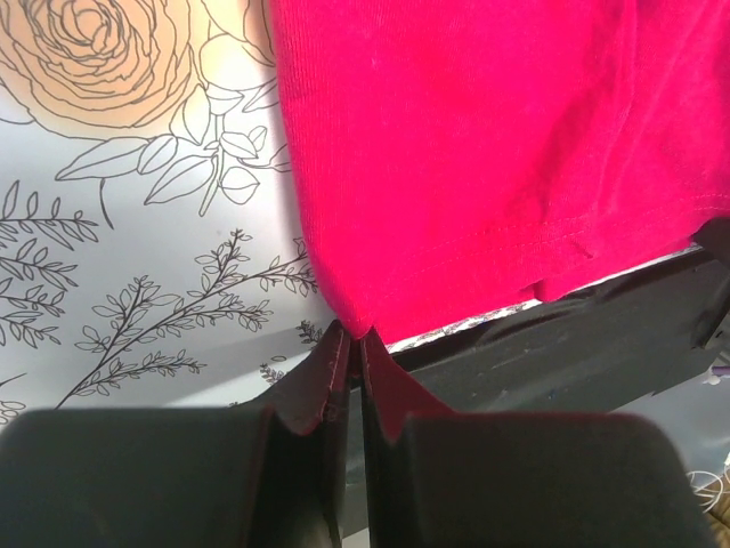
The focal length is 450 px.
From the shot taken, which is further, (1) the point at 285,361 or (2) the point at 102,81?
(1) the point at 285,361

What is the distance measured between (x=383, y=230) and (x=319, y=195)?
0.023m

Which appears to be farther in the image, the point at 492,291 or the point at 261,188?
the point at 492,291

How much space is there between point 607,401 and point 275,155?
289 millimetres

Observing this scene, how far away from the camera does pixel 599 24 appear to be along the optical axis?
0.384 feet

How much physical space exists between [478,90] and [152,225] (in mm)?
88

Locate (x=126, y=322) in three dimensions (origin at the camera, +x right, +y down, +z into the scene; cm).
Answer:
(-6.0, 1.2, 11.6)

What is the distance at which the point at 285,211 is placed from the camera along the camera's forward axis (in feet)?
0.385

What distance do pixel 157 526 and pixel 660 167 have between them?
0.643 ft

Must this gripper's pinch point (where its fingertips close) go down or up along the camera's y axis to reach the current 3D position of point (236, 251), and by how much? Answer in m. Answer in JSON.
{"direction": "up", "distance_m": 0.025}

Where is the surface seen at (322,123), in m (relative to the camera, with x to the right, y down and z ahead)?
(-0.008, -0.035, 0.101)

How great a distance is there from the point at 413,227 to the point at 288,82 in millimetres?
54

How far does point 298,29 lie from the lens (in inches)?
3.52

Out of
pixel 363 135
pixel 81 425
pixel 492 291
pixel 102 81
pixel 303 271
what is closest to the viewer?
pixel 81 425

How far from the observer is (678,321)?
0.902 ft

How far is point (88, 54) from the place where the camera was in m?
0.082

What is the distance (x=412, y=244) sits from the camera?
133mm

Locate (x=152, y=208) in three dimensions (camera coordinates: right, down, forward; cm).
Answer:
(-4.7, -1.6, 10.2)

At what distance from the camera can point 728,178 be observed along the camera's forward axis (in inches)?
7.21

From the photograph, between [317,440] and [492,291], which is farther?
[492,291]

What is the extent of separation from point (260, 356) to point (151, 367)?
0.032 m

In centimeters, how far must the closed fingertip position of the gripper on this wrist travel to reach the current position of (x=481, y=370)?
9.0

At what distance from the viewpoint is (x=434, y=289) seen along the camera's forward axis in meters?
0.146

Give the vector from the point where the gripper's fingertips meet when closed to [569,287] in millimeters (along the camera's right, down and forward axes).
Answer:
(85, -14, 25)

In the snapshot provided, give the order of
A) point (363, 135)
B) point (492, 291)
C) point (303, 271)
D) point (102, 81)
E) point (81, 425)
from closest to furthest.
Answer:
point (81, 425) < point (102, 81) < point (363, 135) < point (303, 271) < point (492, 291)

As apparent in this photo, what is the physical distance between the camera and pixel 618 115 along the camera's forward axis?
0.435 feet

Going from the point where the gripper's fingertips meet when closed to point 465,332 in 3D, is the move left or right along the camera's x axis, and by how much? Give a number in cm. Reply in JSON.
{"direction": "right", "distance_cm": 4.8}
